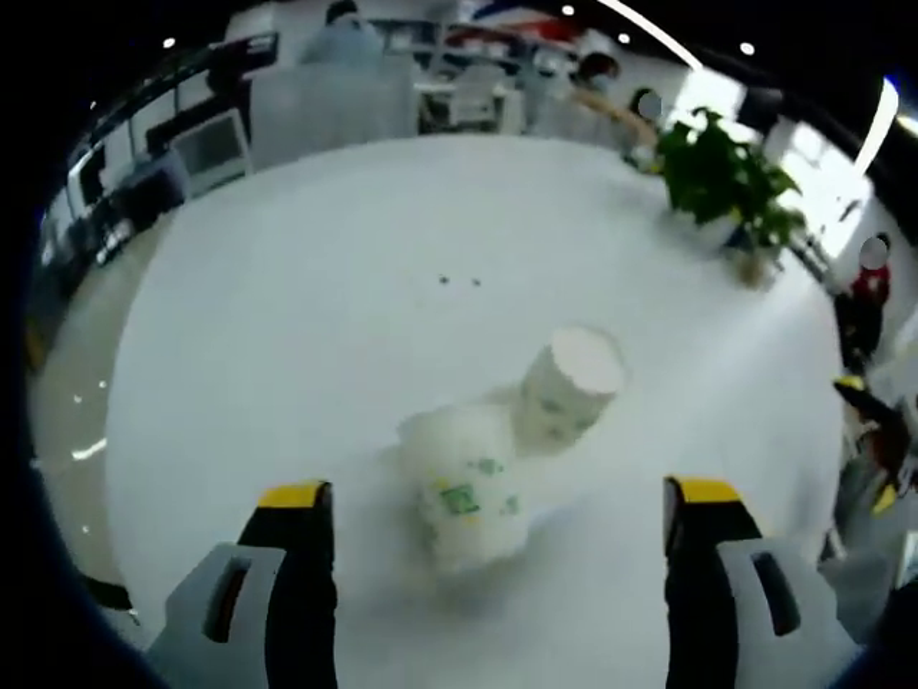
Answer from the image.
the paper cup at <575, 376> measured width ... 53 mm.
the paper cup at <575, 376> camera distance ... 162 mm.
